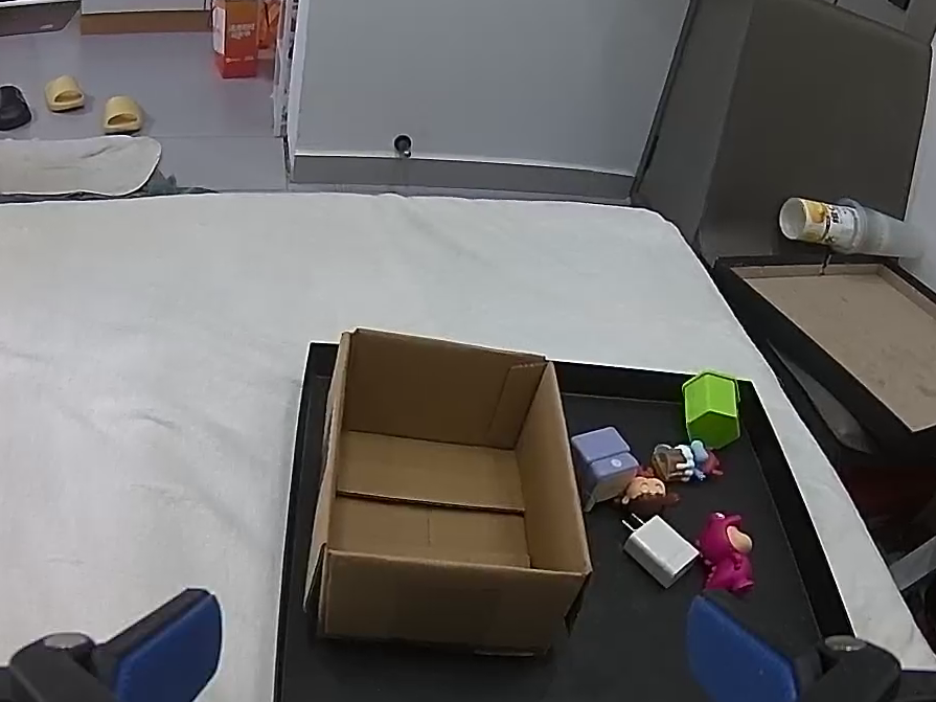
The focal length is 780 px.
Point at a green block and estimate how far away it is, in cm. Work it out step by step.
Pixel: (712, 397)
Edges: (708, 371), (714, 447)
Size in pixels = √((714 − 708)² + (447 − 371)²) = 76 px
Physical size ≈ 6.3 cm
Distance = focal length × physical size ÷ size in pixels = 780 × 6.3 ÷ 76 = 64.7 cm
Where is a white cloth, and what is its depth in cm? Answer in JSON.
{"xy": [113, 165], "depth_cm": 158.5}
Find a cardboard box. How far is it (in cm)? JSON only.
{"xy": [451, 534], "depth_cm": 50.7}
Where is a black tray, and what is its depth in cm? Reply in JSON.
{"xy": [613, 689], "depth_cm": 45.1}
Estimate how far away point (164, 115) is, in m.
1.837
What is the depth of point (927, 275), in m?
1.015
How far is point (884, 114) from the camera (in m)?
0.945
